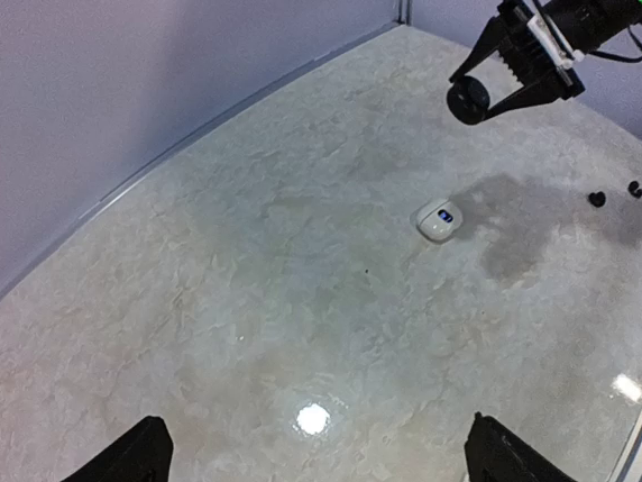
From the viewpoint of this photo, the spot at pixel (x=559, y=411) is 31 centimetres away.
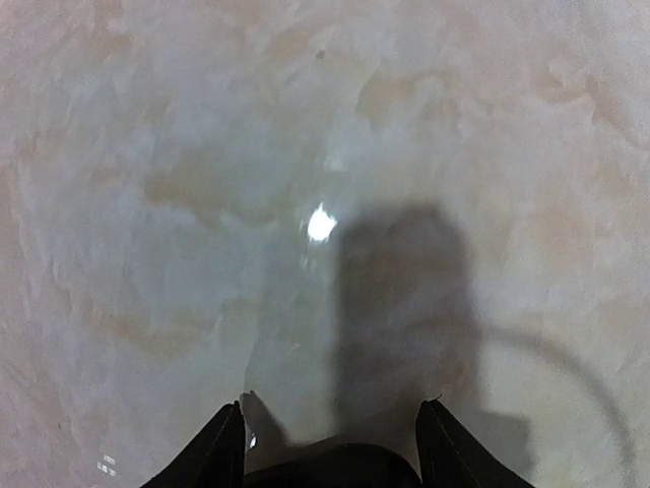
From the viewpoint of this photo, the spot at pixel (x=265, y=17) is 10 centimetres away.
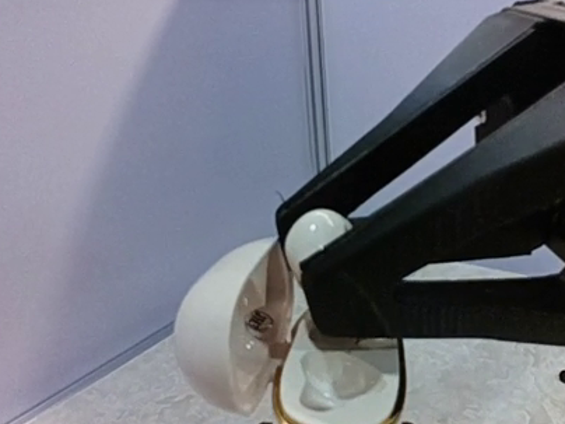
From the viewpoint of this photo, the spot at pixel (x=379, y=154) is 9 centimetres away.
